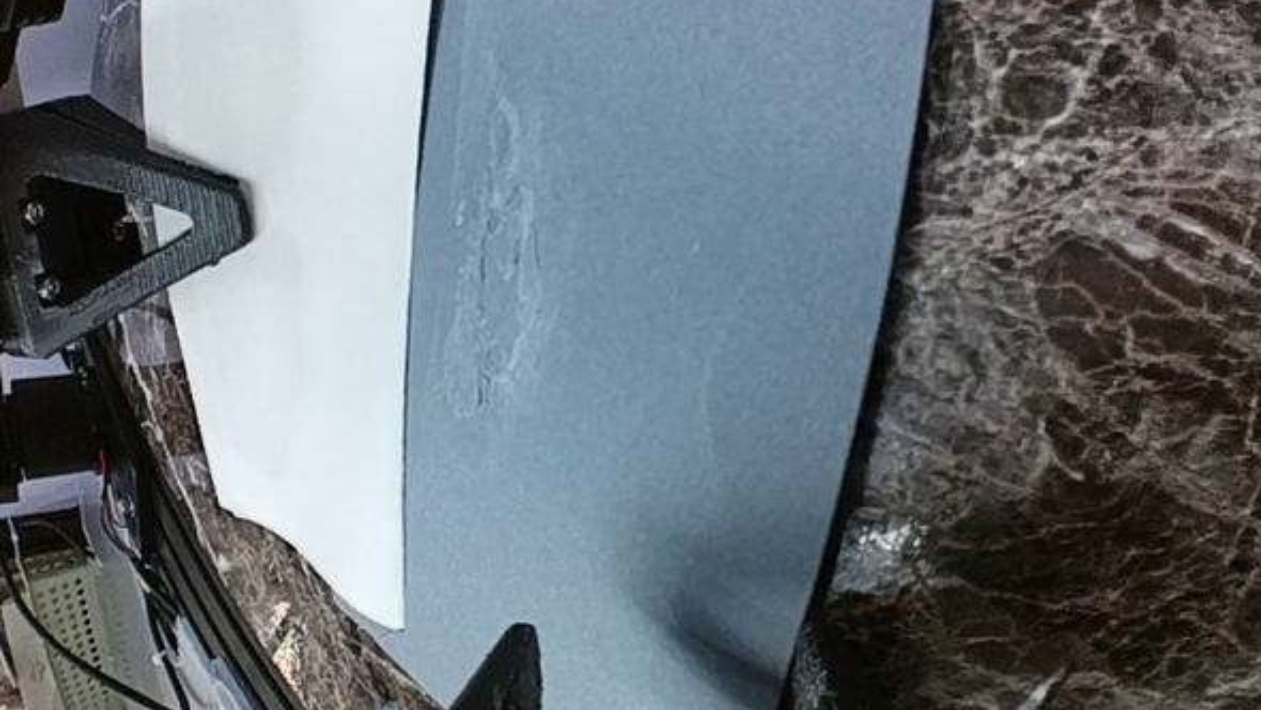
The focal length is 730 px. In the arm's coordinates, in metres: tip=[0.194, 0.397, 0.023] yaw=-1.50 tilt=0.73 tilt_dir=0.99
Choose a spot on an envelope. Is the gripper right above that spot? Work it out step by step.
Envelope: at (310, 48)
Spot straight below the gripper: (714, 623)
Offset right in the picture ≈ -0.099 m
Offset up in the picture ≈ 0.105 m
Picture right, in the arm's axes = (cos(yaw), sin(yaw)) = (cos(-1.50), sin(-1.50)) = (0.071, -0.997)
Picture up, in the arm's axes = (-sin(yaw), cos(yaw)) = (0.997, 0.071)
Move = offset right × picture right + offset up × picture up = -0.099 × (0.071, -0.997) + 0.105 × (0.997, 0.071) = (0.098, 0.106) m
Target = tip + move = (0.194, 0.397) + (0.098, 0.106) = (0.292, 0.503) m
Length of the move = √(0.098² + 0.106²) = 0.144 m
Lined up (within 0.02 m)? 0.144 ≥ 0.02, so no
